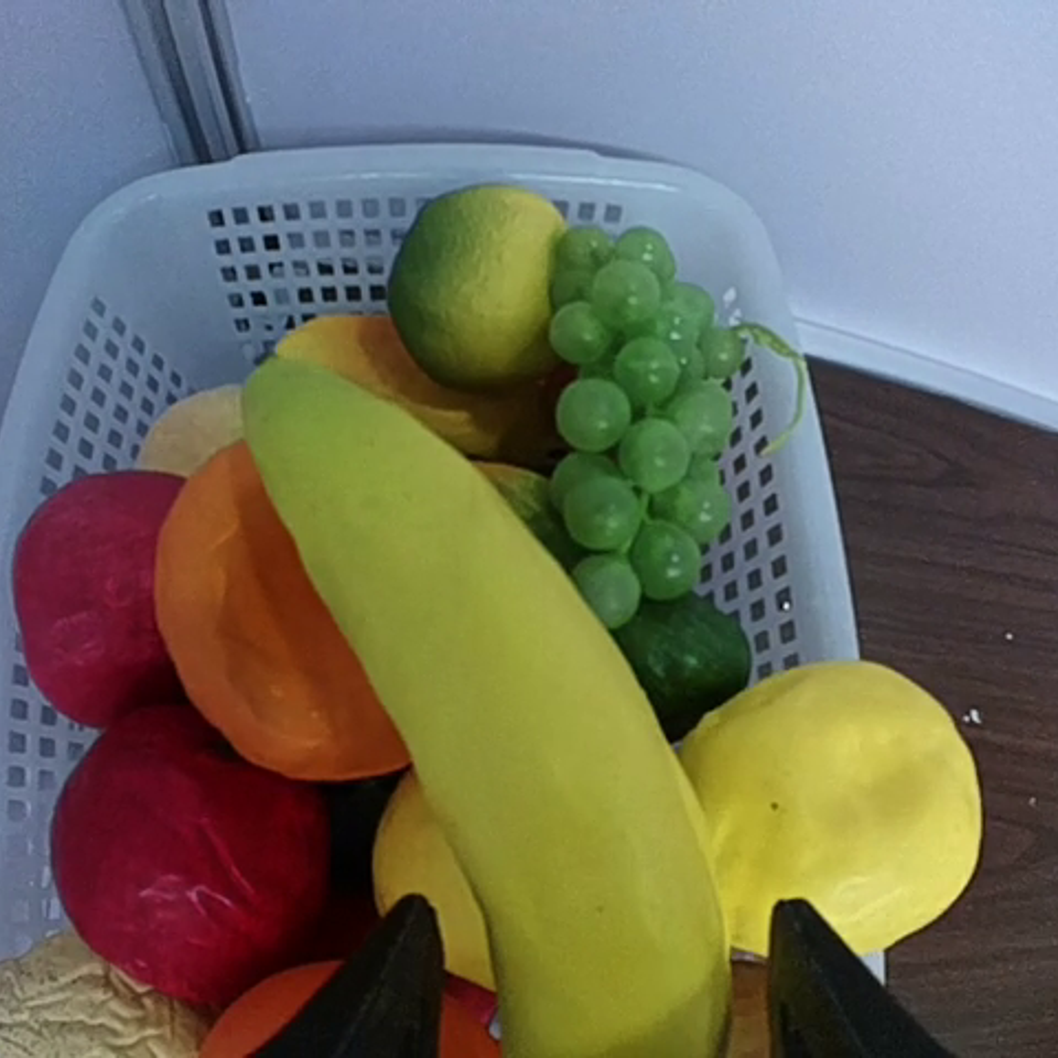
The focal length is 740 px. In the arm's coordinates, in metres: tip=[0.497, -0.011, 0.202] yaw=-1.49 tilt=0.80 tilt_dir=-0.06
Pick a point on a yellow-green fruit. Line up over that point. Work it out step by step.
Yellow-green fruit: at (834, 781)
Going straight down, the gripper lands at: (604, 935)
Error right in the image: about 0.050 m
Error up in the image: about 0.023 m
Image right, in the arm's axes = (cos(yaw), sin(yaw)) = (cos(-1.49), sin(-1.49)) = (0.081, -0.997)
Image up, in the arm's axes = (-sin(yaw), cos(yaw)) = (0.997, 0.081)
Move = error right * image right + error up * image up = 0.050 * (0.081, -0.997) + 0.023 * (0.997, 0.081) = (0.027, -0.048) m
Goal = tip + move = (0.497, -0.011) + (0.027, -0.048) = (0.524, -0.059) m
Distance to move = sqrt(0.027^2 + (-0.048)^2) = 0.055 m
Already lined up (within 0.02 m)? 0.055 >= 0.02, so no
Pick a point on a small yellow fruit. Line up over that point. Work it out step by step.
Small yellow fruit: at (468, 296)
Going straight down, the gripper lands at: (604, 935)
Error right in the image: about -0.033 m
Error up in the image: about 0.165 m
Image right, in the arm's axes = (cos(yaw), sin(yaw)) = (cos(-1.49), sin(-1.49)) = (0.081, -0.997)
Image up, in the arm's axes = (-sin(yaw), cos(yaw)) = (0.997, 0.081)
Move = error right * image right + error up * image up = -0.033 * (0.081, -0.997) + 0.165 * (0.997, 0.081) = (0.162, 0.046) m
Goal = tip + move = (0.497, -0.011) + (0.162, 0.046) = (0.659, 0.035) m
Distance to move = sqrt(0.162^2 + 0.046^2) = 0.168 m
Already lined up (within 0.02 m)? 0.168 >= 0.02, so no
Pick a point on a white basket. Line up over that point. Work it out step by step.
White basket: at (177, 285)
Going straight down, the gripper lands at: (604, 935)
Error right in the image: about -0.159 m
Error up in the image: about 0.207 m
Image right, in the arm's axes = (cos(yaw), sin(yaw)) = (cos(-1.49), sin(-1.49)) = (0.081, -0.997)
Image up, in the arm's axes = (-sin(yaw), cos(yaw)) = (0.997, 0.081)
Move = error right * image right + error up * image up = -0.159 * (0.081, -0.997) + 0.207 * (0.997, 0.081) = (0.193, 0.175) m
Goal = tip + move = (0.497, -0.011) + (0.193, 0.175) = (0.690, 0.164) m
Distance to move = sqrt(0.193^2 + 0.175^2) = 0.261 m
Already lined up (within 0.02 m)? 0.261 >= 0.02, so no
